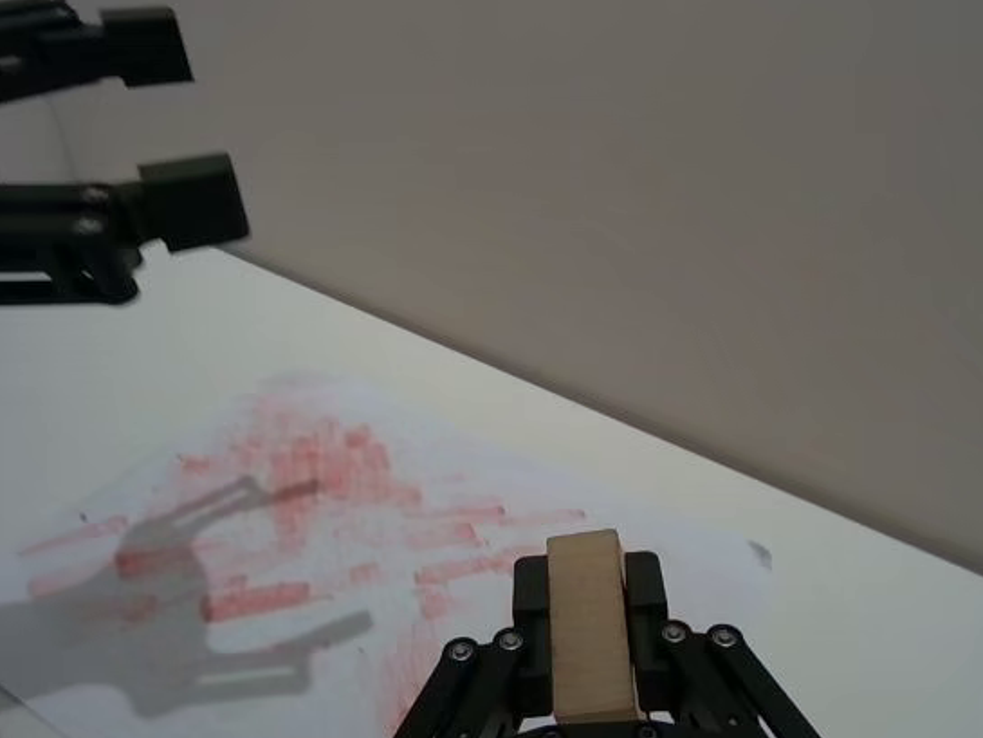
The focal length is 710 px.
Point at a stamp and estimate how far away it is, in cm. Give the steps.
Location: (588, 666)
Opposite edges: (550, 628), (624, 625)
Apparent span = √((624 − 550)² + (628 − 625)²) = 74 px
Actual span ≈ 1.6 cm
Depth = focal length × actual span / apparent span = 710 × 1.6 / 74 = 15.4 cm
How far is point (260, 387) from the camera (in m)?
0.391
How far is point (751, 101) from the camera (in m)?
0.281
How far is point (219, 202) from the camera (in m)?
0.159
